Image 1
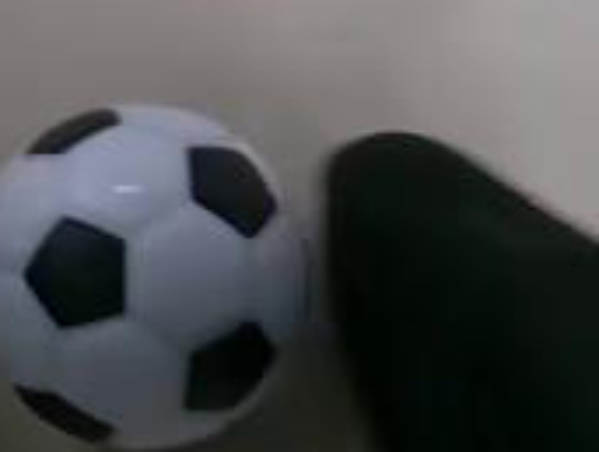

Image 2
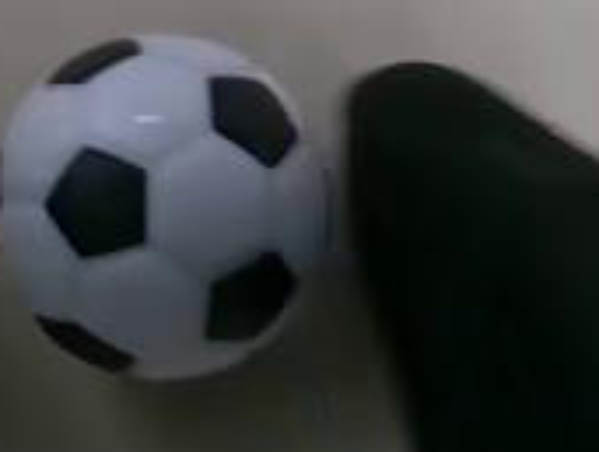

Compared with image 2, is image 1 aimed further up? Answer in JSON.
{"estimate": "yes"}

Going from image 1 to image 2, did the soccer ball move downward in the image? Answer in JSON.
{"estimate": "no"}

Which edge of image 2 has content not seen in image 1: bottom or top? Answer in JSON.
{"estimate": "bottom"}

